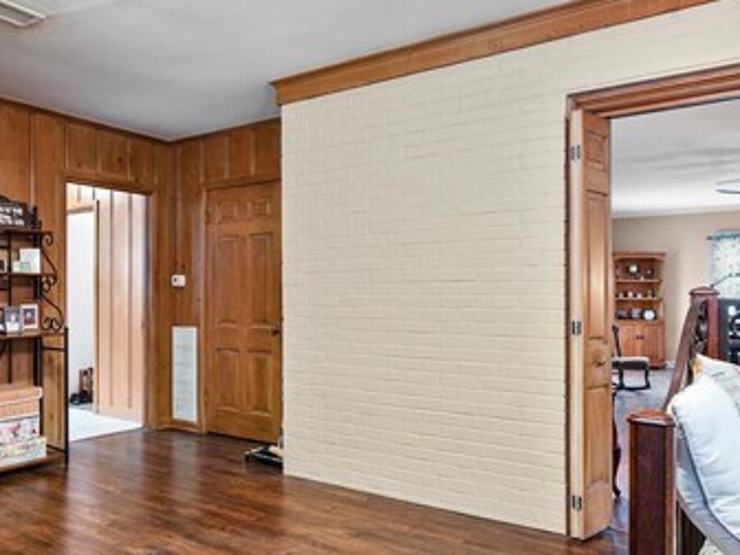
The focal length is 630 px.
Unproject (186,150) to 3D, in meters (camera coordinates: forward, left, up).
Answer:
(5.83, 1.75, 1.19)

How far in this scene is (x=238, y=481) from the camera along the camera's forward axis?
4.18 m

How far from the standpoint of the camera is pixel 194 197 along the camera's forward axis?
5.76 m

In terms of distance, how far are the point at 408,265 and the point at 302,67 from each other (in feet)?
4.88

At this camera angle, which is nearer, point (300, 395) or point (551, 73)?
point (551, 73)

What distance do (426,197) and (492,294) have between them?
697 millimetres

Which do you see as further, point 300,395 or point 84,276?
point 84,276

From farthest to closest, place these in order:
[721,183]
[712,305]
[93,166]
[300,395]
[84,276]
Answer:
[721,183] > [84,276] > [93,166] > [300,395] > [712,305]

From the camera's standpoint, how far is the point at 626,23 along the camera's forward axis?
3.31 m

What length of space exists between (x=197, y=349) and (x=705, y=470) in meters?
4.88

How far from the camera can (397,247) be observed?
3.95m

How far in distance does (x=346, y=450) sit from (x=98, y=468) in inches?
73.2

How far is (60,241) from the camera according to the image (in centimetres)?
488

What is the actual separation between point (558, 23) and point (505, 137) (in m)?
0.61

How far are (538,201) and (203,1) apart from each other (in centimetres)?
200

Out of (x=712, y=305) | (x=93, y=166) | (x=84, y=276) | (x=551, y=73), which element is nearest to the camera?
(x=712, y=305)

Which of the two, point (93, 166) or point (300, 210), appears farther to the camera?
point (93, 166)

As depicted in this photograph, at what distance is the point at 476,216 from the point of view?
12.1 feet

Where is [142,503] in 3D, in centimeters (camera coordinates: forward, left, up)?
(362, 138, -136)

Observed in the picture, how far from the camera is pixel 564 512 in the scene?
3387 mm

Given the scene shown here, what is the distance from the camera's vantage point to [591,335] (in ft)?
11.4

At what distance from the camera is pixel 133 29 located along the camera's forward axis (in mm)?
3400

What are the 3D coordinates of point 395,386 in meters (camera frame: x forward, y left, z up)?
(3.92, -0.14, -0.67)
